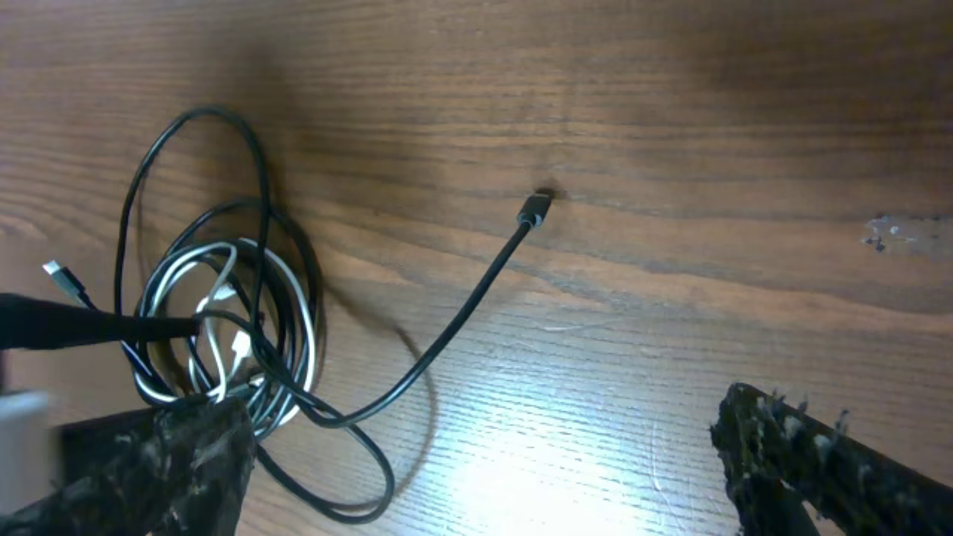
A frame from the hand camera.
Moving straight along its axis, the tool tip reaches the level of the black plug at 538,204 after 15.8 centimetres.
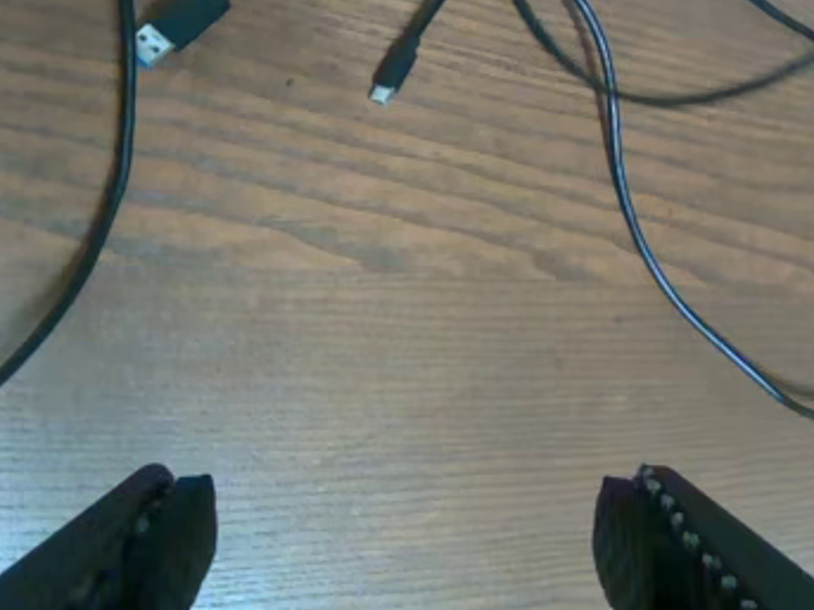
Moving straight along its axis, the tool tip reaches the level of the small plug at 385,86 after 23.3 centimetres.
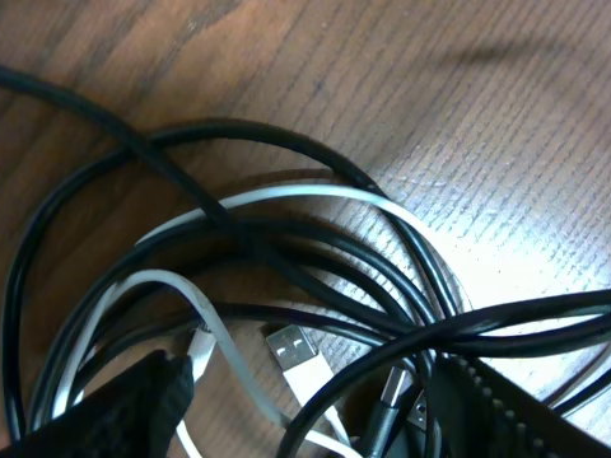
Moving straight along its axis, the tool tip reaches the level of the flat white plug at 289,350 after 3.2 centimetres.
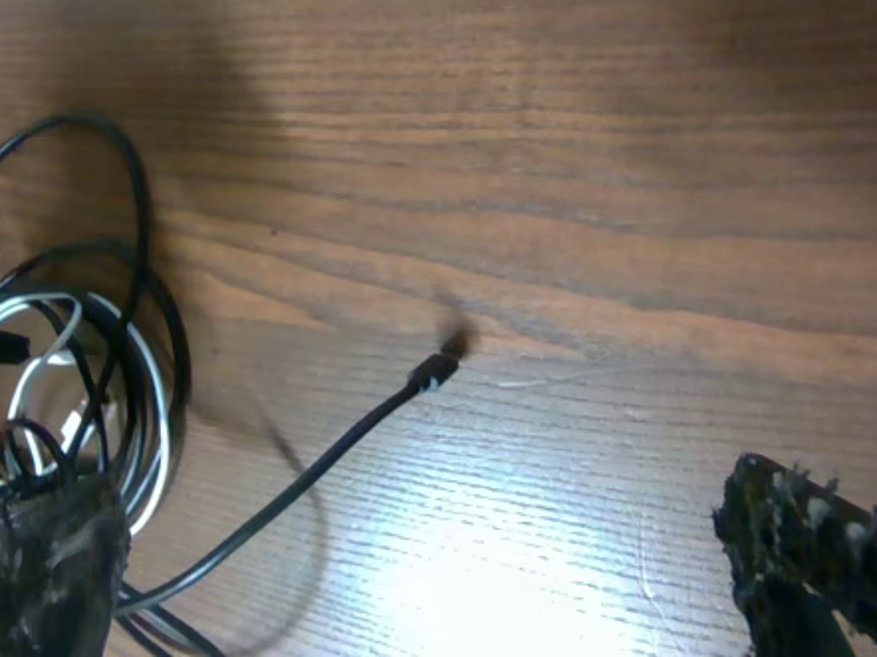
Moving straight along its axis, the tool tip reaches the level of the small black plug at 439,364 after 14.8 centimetres.
